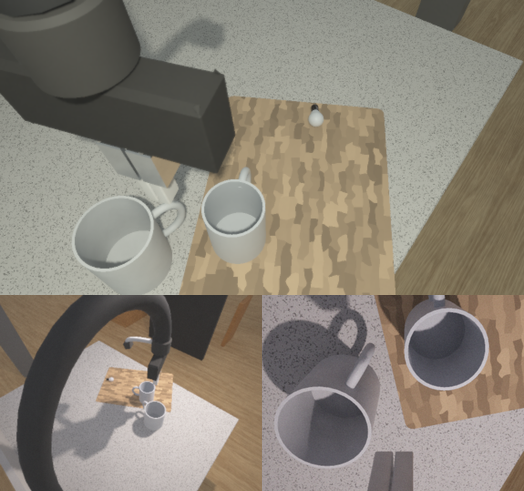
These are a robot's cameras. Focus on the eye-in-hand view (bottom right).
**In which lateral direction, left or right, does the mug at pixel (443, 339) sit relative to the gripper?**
right

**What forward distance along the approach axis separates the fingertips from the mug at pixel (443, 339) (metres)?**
approx. 0.172 metres

